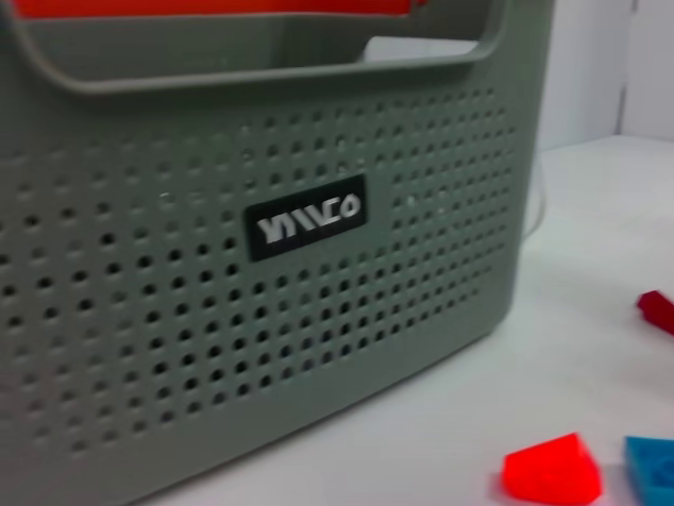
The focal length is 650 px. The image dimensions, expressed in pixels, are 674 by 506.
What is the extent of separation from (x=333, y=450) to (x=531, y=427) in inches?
3.61

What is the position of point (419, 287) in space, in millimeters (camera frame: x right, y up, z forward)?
(39, -16, 306)

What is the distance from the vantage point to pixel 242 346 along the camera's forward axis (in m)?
0.251

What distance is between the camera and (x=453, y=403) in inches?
12.44

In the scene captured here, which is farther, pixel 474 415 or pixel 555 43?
pixel 555 43

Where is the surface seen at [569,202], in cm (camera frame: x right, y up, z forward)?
(22.5, 4.9, 63.4)

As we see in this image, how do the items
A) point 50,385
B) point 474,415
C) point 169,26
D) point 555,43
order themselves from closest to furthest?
point 50,385, point 474,415, point 169,26, point 555,43

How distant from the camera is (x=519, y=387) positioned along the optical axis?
32.9 cm

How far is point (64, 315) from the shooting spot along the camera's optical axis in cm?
20.5

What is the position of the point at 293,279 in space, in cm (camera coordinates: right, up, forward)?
(-1.7, -1.0, 25.4)

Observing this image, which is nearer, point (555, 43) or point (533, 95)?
point (533, 95)

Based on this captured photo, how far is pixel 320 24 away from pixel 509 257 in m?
0.238

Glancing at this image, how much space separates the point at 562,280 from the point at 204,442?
29.8cm

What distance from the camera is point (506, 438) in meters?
0.291

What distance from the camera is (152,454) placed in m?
0.242

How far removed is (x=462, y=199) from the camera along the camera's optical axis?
0.311m

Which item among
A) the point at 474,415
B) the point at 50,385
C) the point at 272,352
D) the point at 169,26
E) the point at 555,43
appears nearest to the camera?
the point at 50,385

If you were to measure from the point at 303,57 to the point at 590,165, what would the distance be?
0.430 meters

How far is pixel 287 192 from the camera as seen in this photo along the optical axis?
9.45 inches

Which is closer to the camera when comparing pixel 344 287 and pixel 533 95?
pixel 344 287

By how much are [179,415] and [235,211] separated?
3.16 inches

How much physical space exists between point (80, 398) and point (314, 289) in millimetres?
95

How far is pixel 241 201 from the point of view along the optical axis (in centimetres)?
22.9
